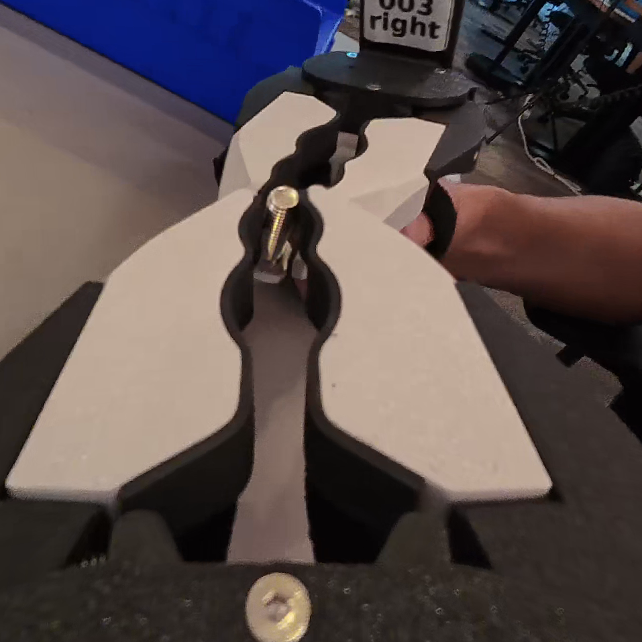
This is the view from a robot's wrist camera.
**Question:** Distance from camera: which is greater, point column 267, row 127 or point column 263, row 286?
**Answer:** Point column 263, row 286

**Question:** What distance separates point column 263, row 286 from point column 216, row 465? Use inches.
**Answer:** 8.5 inches

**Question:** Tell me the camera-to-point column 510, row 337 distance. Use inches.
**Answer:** 3.4 inches

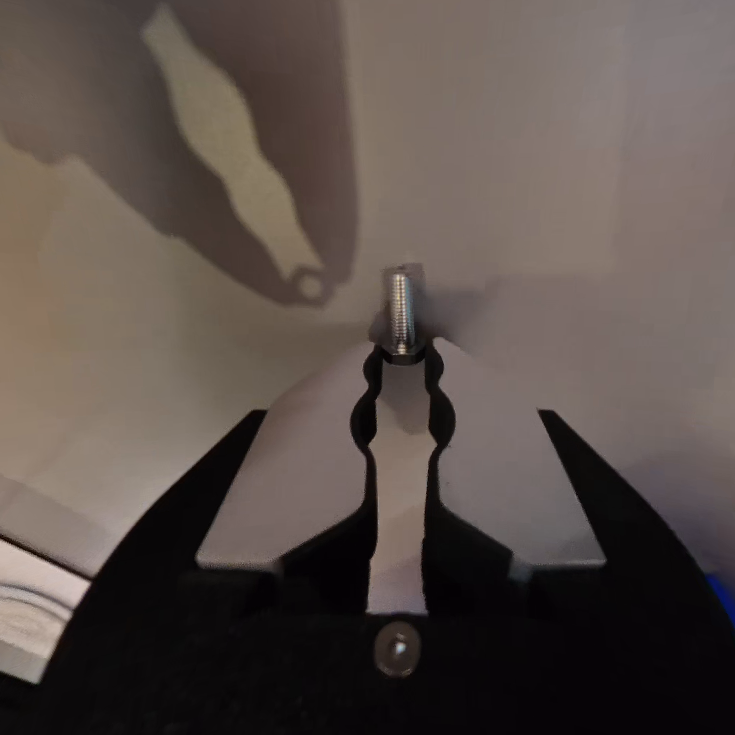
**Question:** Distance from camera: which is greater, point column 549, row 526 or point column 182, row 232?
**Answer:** Point column 182, row 232

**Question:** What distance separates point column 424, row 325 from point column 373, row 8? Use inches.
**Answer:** 3.4 inches

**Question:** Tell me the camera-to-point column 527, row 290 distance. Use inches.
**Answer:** 5.0 inches

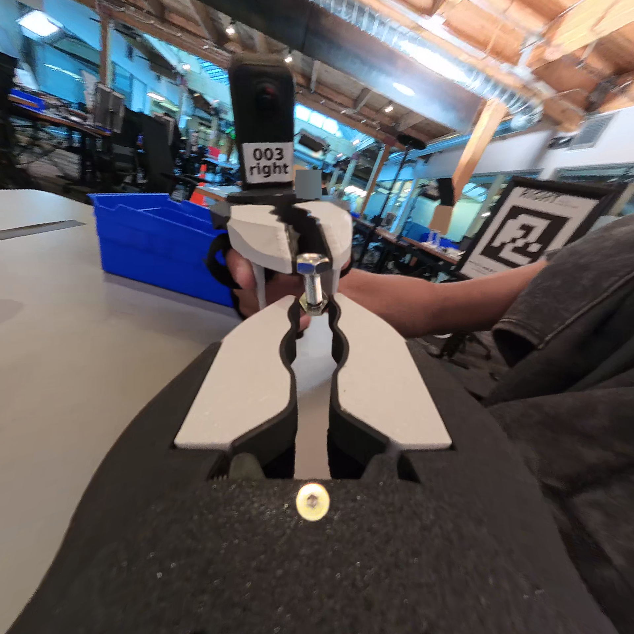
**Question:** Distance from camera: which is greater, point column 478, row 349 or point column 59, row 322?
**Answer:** Point column 478, row 349

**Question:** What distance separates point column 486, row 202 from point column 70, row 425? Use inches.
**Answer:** 242.1 inches

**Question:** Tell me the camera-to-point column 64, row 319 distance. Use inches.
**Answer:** 10.9 inches

